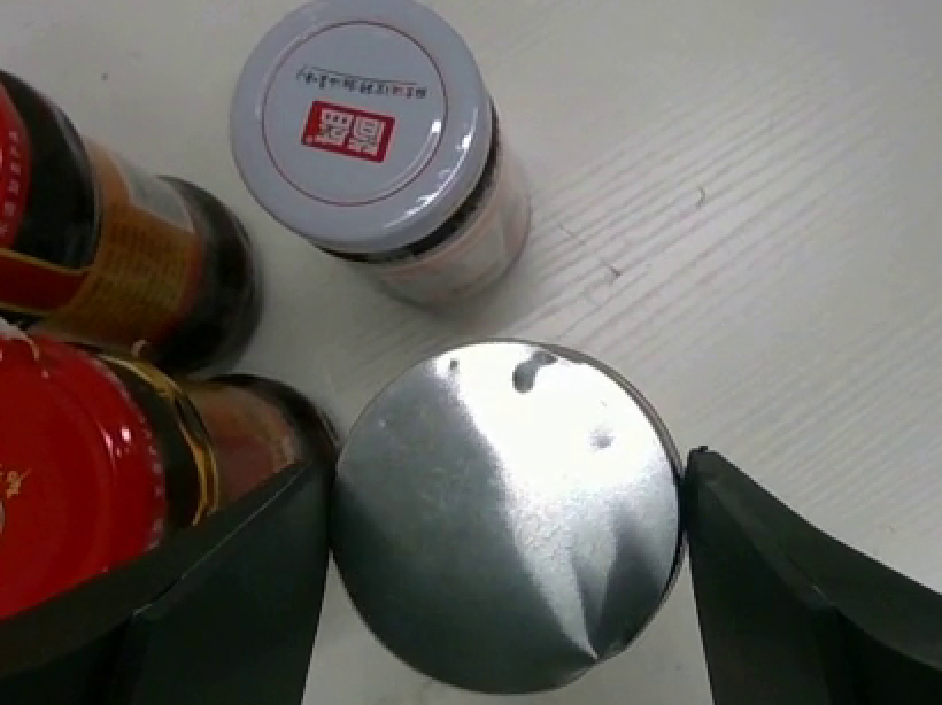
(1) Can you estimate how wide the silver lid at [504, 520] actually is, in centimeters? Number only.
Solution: 5.5
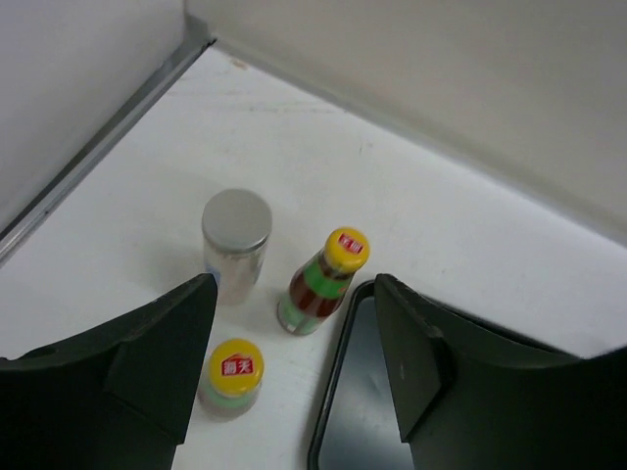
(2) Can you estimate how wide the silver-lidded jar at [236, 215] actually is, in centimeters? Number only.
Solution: 5.2
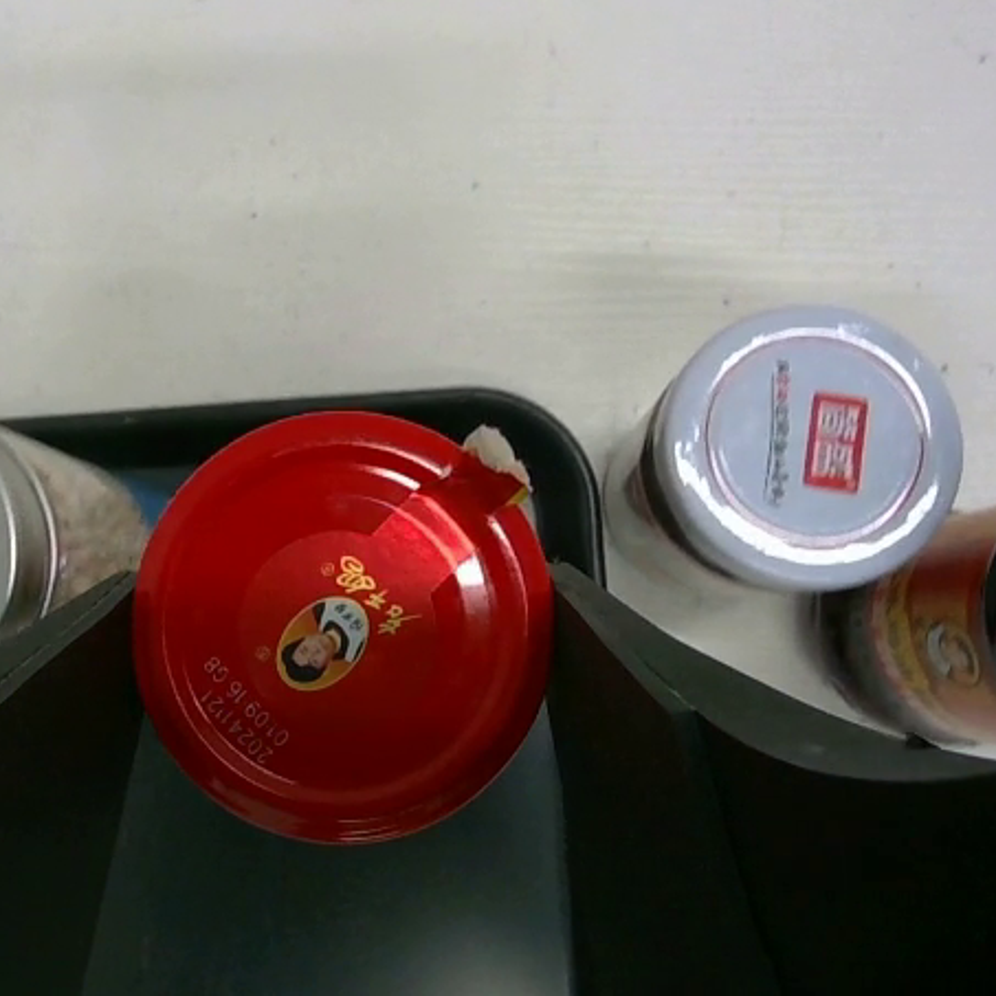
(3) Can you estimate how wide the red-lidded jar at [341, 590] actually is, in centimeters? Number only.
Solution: 6.2
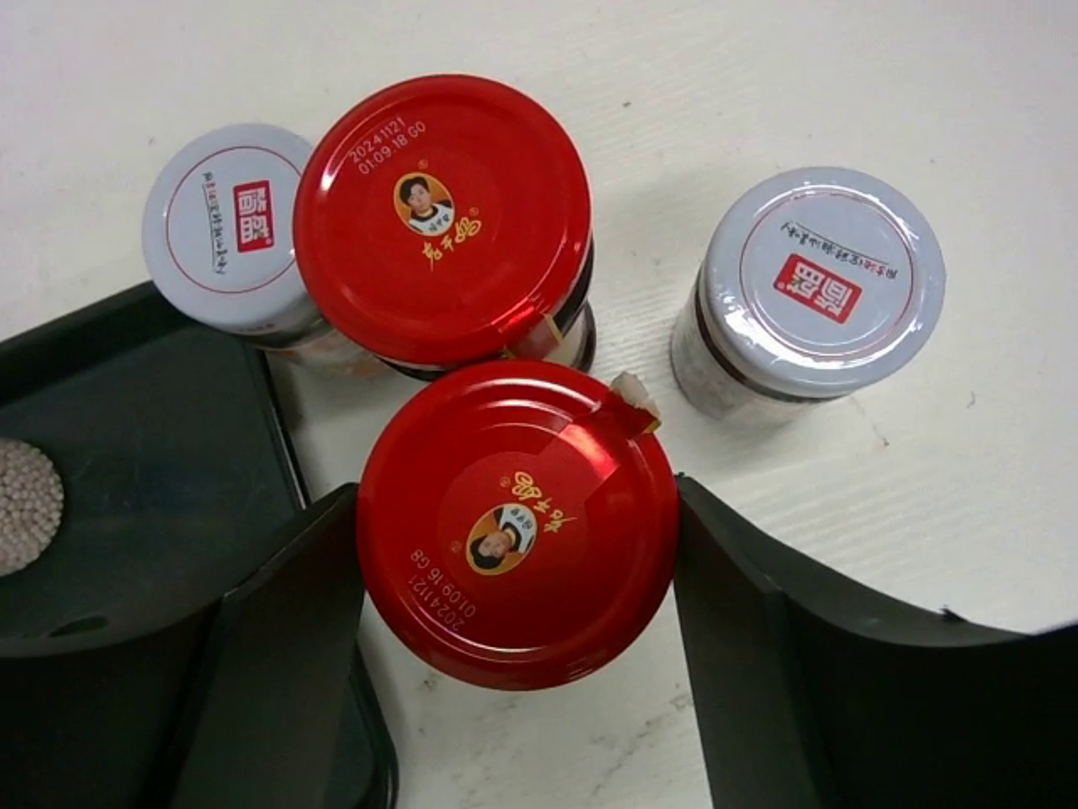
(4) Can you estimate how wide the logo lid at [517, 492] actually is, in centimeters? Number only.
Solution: 6.1
